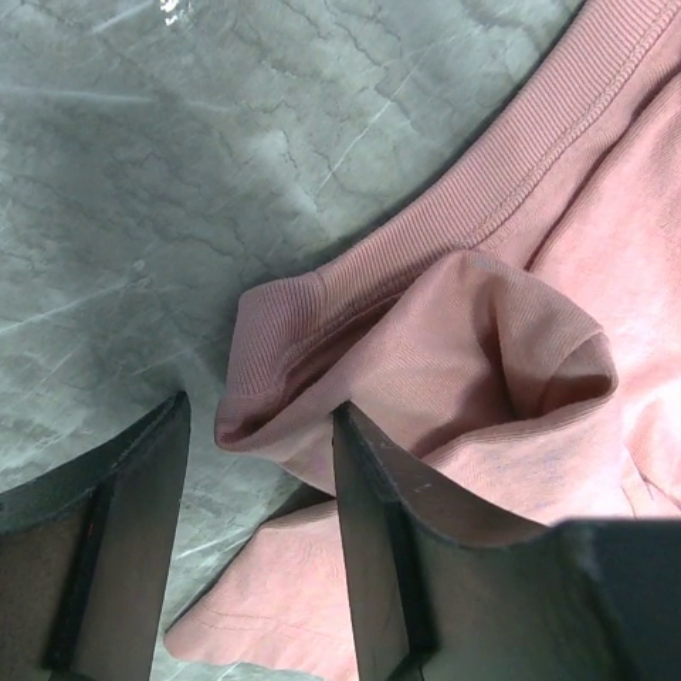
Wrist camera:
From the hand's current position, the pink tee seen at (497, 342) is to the right.
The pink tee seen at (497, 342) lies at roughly fifteen centimetres from the camera.
